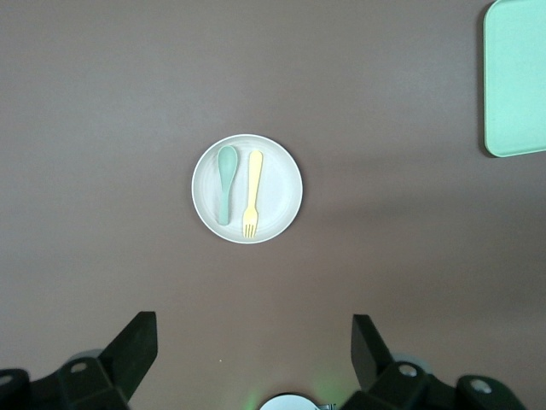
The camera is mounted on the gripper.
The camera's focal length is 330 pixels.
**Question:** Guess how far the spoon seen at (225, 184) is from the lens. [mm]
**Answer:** about 596 millimetres

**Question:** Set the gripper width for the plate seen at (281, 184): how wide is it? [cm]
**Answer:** about 19.9 centimetres

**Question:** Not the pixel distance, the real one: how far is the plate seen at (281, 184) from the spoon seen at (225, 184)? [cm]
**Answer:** about 10.1 centimetres

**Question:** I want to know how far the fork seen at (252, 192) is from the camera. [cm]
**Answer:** about 60.0 centimetres

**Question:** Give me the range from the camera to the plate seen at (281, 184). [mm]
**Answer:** about 600 millimetres

